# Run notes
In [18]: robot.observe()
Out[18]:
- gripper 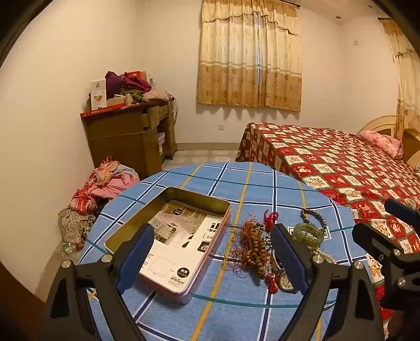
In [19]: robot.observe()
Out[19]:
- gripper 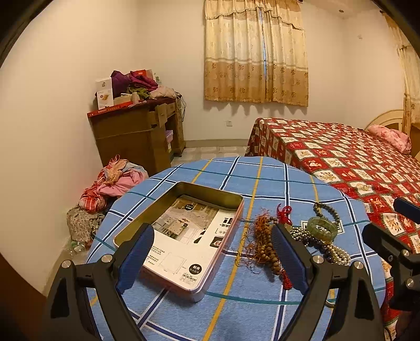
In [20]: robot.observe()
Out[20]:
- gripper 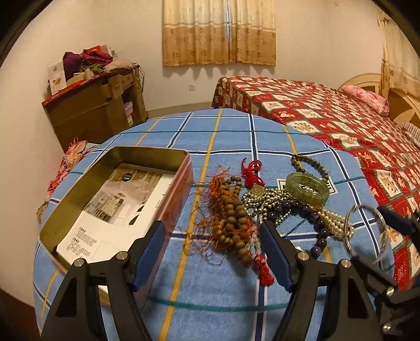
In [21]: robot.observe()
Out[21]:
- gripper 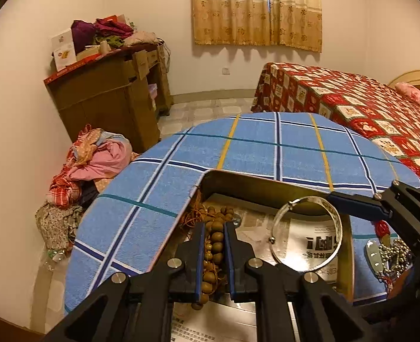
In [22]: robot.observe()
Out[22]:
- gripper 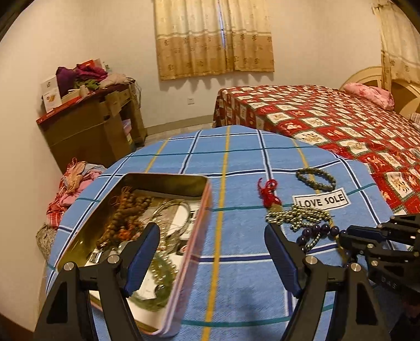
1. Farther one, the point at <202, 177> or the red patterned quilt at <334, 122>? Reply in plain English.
Probably the red patterned quilt at <334, 122>.
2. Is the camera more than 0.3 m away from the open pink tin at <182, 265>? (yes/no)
No.
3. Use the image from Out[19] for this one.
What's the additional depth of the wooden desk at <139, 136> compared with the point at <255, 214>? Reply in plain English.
Something like 0.81 m.
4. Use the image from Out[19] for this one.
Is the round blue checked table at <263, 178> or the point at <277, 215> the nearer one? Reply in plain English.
Going with the point at <277, 215>.
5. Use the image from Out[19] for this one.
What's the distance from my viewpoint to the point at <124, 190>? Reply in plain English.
The point at <124, 190> sits about 1.05 m away.
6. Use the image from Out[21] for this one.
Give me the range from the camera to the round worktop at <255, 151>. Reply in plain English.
The round worktop at <255, 151> sits about 0.27 m away.
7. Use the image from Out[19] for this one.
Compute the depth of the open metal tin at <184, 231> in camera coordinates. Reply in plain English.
0.28 m.
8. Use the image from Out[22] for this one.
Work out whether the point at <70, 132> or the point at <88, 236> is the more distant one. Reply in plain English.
The more distant is the point at <70, 132>.
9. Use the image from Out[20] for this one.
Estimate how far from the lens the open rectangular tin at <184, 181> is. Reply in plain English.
0.19 m from the camera.
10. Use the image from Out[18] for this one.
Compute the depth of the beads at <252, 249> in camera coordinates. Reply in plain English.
Roughly 0.23 m.
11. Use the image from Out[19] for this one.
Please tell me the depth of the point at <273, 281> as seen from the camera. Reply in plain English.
0.19 m.
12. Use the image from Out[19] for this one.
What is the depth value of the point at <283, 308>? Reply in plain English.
Its depth is about 0.14 m.
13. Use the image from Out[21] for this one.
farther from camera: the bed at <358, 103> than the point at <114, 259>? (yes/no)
Yes.
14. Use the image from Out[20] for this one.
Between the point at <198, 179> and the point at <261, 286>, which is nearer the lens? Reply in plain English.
The point at <261, 286>, it seems.
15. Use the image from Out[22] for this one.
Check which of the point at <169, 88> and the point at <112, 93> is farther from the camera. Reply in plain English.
That's the point at <169, 88>.
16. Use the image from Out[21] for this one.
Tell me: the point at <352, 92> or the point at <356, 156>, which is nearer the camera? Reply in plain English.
Going with the point at <356, 156>.
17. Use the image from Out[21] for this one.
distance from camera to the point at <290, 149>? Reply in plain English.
Depth: 0.27 m.
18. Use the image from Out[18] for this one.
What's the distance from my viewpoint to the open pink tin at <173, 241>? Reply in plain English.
About 0.27 m from the camera.
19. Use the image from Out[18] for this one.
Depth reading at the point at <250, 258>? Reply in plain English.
It's roughly 0.22 m from the lens.
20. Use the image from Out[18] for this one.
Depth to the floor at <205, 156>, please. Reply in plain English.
It's 2.20 m away.
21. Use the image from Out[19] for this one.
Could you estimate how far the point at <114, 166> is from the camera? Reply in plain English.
Around 1.05 m.
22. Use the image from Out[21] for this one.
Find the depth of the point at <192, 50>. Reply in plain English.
Depth: 1.69 m.
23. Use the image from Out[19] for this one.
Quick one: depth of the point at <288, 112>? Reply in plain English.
The depth is 2.04 m.
